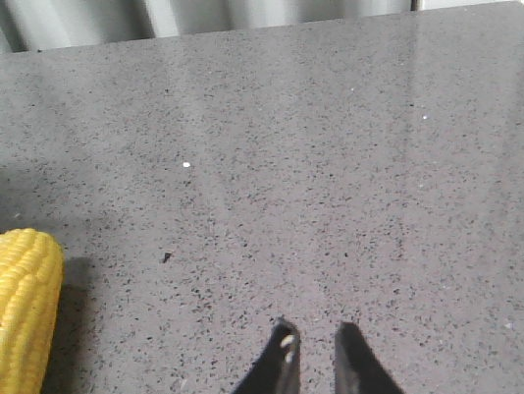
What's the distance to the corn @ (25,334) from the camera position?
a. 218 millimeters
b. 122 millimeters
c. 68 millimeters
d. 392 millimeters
a.
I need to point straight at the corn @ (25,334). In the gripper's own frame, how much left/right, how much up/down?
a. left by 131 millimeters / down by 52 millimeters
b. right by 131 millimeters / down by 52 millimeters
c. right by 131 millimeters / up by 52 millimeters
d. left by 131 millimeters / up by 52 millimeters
a.
